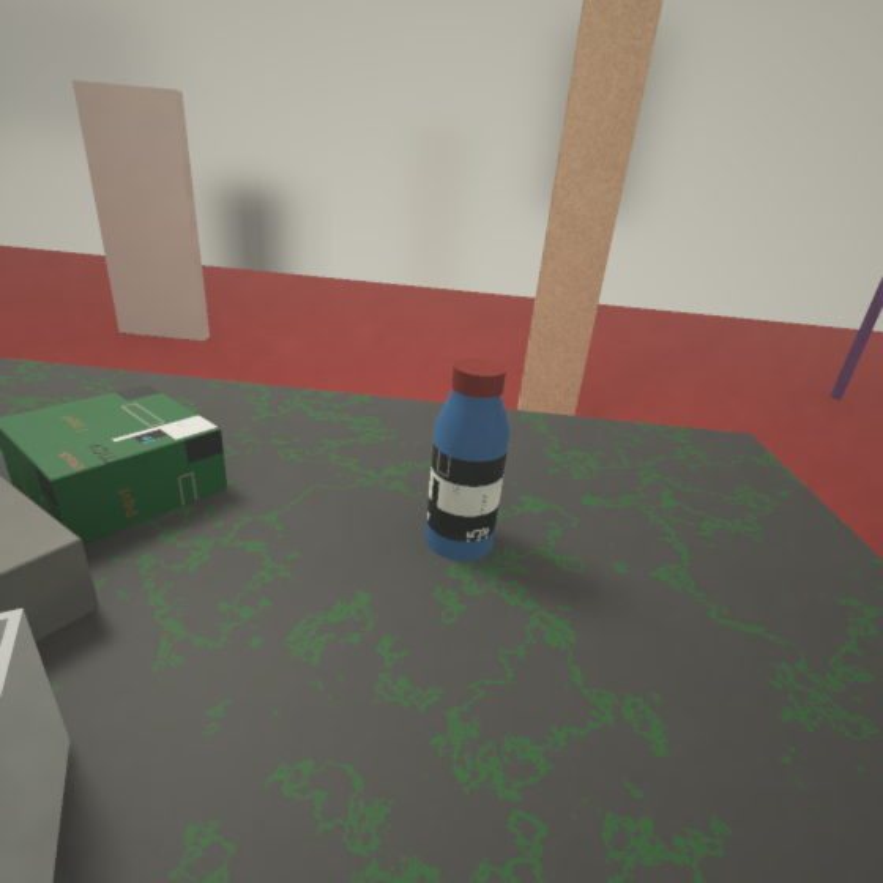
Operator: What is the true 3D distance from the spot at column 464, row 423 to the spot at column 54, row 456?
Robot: 9 inches
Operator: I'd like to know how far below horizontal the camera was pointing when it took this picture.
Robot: 27 degrees
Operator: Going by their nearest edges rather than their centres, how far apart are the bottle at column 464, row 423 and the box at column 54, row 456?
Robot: 6 inches
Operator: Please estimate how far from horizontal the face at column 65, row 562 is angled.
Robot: 90 degrees
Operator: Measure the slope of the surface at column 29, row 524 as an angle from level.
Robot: 0 degrees
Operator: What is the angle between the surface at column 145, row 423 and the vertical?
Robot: 90 degrees
